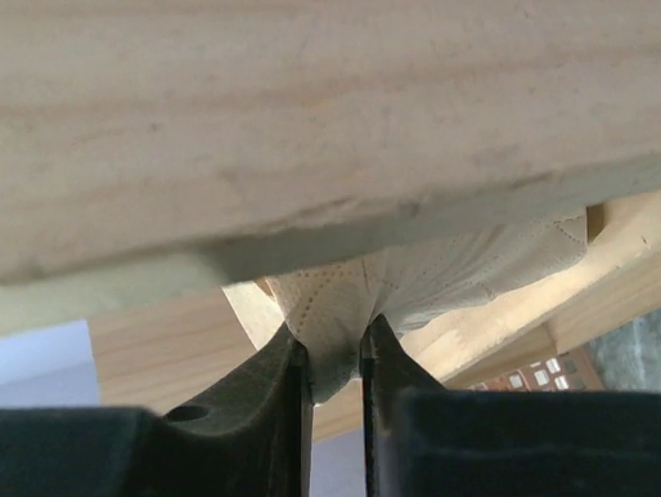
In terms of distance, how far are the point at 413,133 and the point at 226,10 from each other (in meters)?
0.03

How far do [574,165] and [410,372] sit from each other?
0.05 metres

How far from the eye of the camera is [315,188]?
0.206 ft

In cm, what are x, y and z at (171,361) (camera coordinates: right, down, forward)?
(-13.1, 9.3, 42.4)

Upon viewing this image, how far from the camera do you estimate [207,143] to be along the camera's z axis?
2.45 inches

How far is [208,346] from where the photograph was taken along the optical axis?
43.4cm

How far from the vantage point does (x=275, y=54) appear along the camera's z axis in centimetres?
6.9

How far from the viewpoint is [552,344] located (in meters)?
0.50

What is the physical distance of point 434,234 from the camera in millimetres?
76

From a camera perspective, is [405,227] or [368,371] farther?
[368,371]

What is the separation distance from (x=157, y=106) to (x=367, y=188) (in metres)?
0.03

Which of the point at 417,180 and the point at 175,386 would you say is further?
the point at 175,386

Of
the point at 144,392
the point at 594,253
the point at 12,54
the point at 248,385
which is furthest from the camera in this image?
the point at 144,392

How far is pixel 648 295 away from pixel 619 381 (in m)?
0.17

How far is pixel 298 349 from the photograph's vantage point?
11.2cm

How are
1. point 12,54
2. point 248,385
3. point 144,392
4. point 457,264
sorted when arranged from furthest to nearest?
point 144,392 → point 457,264 → point 248,385 → point 12,54

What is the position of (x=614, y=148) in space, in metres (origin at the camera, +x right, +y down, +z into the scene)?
(0.044, -0.016, 0.076)

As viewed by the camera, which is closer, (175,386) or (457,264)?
(457,264)

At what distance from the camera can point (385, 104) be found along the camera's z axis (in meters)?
0.07

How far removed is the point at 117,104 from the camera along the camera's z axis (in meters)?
0.06

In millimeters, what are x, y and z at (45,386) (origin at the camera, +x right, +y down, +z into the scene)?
(-440, 215, 802)

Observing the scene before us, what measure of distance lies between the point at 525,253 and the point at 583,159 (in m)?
0.09

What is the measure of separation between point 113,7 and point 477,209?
0.06 metres
